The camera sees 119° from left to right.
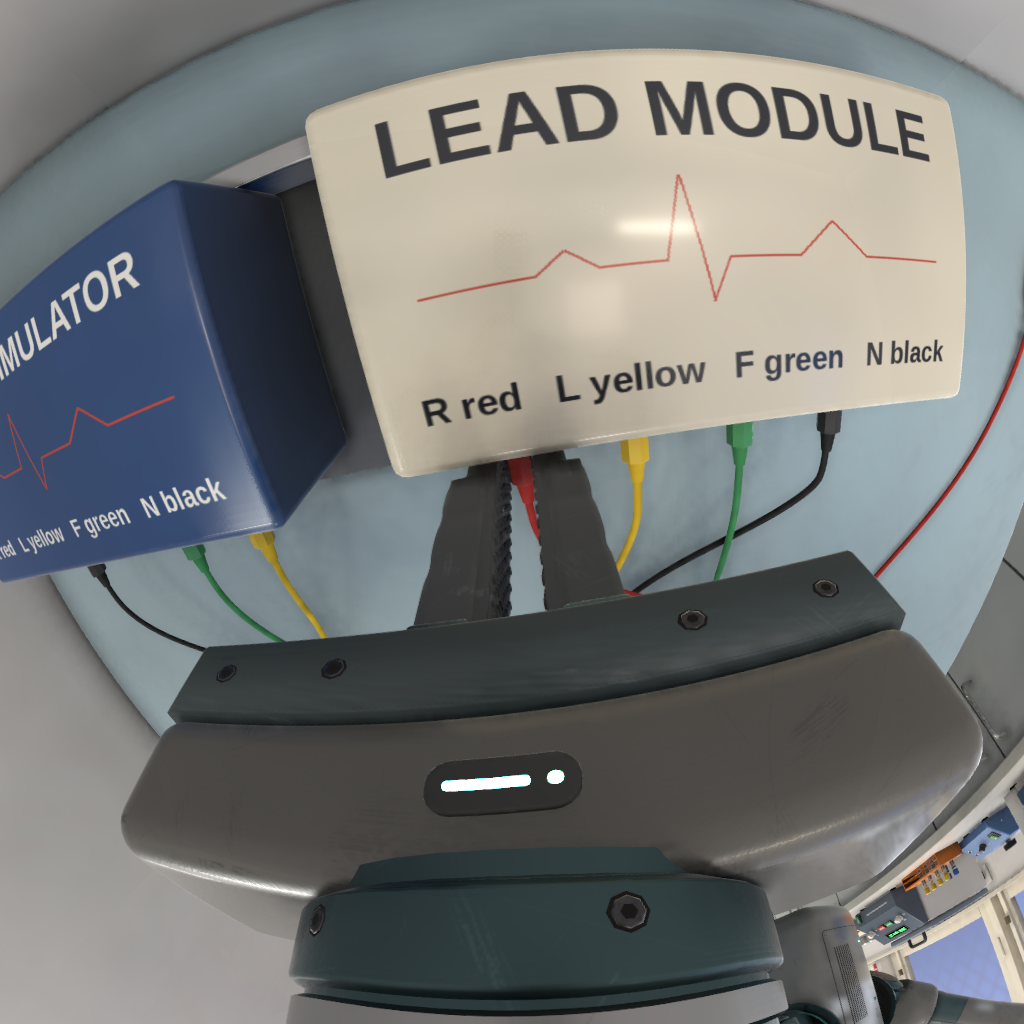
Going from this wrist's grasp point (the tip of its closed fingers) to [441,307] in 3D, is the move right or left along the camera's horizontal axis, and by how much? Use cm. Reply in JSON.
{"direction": "left", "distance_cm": 2.3}

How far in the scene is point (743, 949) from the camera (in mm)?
30

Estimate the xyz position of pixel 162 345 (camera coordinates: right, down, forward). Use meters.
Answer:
(-0.115, -0.055, 0.127)

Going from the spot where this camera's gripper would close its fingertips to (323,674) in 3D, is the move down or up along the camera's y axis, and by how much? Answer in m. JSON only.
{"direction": "down", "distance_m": 0.052}

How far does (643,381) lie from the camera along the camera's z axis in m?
0.137

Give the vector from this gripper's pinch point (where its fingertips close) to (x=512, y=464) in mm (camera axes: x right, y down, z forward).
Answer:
(-3, 6, -9)

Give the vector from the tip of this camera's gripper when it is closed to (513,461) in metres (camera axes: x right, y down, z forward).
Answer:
(-0.003, 0.005, -0.010)

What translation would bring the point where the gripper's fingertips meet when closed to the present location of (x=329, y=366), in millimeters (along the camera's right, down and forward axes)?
(-90, -44, 10)

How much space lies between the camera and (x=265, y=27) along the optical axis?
13.7cm

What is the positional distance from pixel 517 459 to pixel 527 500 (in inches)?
0.82

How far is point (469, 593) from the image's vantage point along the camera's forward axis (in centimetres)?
10.5

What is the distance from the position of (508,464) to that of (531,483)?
0.012 metres

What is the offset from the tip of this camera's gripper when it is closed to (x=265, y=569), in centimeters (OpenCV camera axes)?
(-16.0, 6.2, 7.8)

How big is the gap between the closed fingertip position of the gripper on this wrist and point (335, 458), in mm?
86

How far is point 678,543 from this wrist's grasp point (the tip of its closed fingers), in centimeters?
12.3

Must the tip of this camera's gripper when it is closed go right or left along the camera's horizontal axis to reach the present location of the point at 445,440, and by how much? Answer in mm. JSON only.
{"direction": "left", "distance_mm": 23}

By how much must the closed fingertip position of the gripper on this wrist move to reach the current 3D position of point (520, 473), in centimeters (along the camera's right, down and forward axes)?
(0.0, 1.0, -0.8)

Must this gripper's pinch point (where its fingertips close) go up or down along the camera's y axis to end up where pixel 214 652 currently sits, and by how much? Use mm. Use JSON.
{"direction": "down", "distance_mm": 54}

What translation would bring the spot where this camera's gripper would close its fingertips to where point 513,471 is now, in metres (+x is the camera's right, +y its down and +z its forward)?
(-0.003, 0.009, -0.007)
